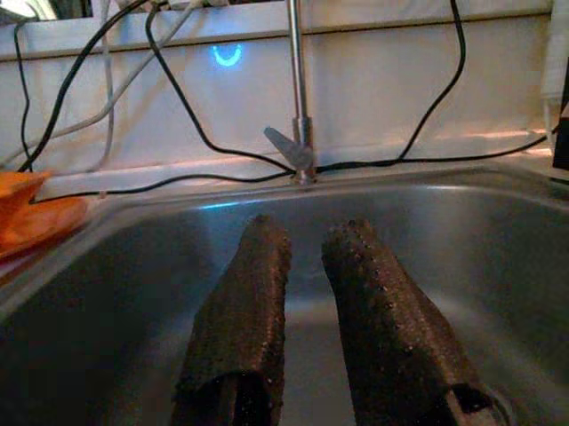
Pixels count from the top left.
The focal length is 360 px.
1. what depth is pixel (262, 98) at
19.8 inches
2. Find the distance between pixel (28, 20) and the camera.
17.9 inches
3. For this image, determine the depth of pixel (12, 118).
19.3 inches
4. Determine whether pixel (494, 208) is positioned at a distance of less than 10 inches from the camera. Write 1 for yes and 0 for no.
0
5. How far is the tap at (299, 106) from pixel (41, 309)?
13.8 inches
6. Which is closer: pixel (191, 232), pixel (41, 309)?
pixel (41, 309)
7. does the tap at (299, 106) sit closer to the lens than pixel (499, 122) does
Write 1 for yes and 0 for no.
1
